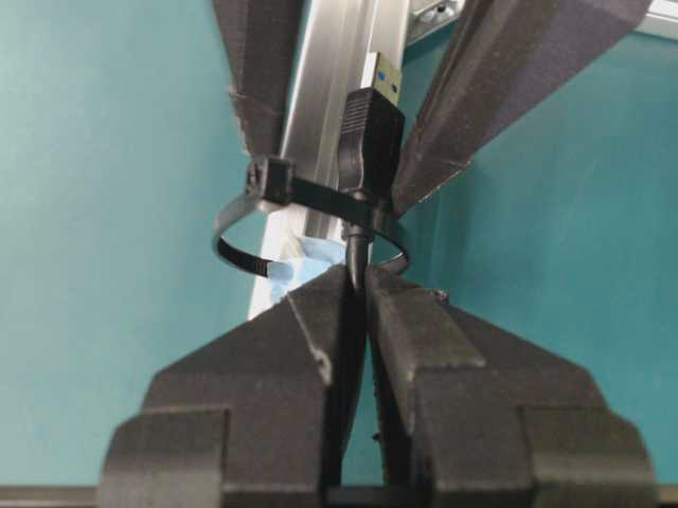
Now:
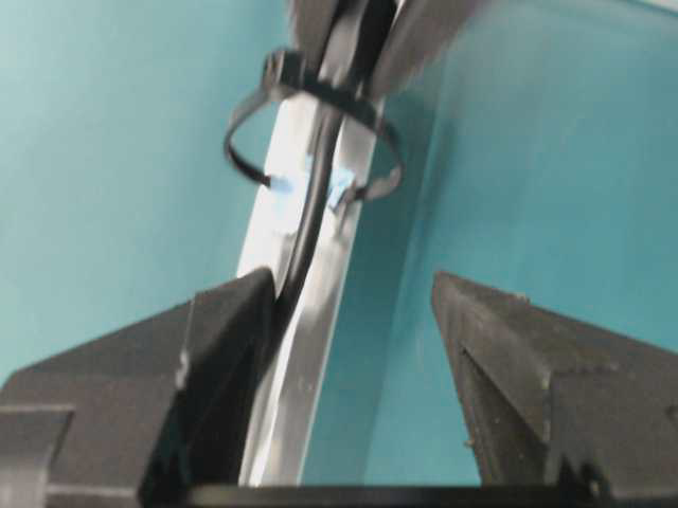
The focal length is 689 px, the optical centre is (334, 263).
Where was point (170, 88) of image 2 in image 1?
[161, 166]
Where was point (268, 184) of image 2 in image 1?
[265, 274]
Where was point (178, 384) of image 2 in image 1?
on the gripper
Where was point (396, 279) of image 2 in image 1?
hidden
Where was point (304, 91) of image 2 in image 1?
[294, 203]
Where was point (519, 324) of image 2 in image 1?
on the gripper
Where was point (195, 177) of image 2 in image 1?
[192, 259]
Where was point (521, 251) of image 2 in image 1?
[546, 314]
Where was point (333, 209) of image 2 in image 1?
hidden
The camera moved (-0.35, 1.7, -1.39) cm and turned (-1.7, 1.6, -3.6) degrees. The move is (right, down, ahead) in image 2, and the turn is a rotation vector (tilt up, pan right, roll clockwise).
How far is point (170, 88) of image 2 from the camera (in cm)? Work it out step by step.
In image 1: (161, 166)
Lens distortion: small
Corrected for the turn = (161, 166) rotated by (1.7, -1.6, 3.6) degrees = (147, 133)
Disparity in y = 133 − 88 = 45 px
Pixels from centre = 133 − 263 = -130 px
Depth = (focal length × move down − pixels from centre × move ahead) ÷ disparity = (689 × 1.7 − (-130) × (-1.39)) ÷ 45 = (1171.3 − 180.7) ÷ 45 = 990.6 ÷ 45 = 22.0 cm
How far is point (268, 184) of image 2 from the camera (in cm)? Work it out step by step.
In image 1: (265, 274)
Lens distortion: small
Corrected for the turn = (265, 274) rotated by (1.7, -1.6, 3.6) degrees = (246, 249)
Disparity in y = 249 − 184 = 65 px
Pixels from centre = 249 − 263 = -14 px
Depth = (focal length × move down − pixels from centre × move ahead) ÷ disparity = (689 × 1.7 − (-14) × (-1.39)) ÷ 65 = (1171.3 − 19.46) ÷ 65 = 1151.84 ÷ 65 = 17.7 cm
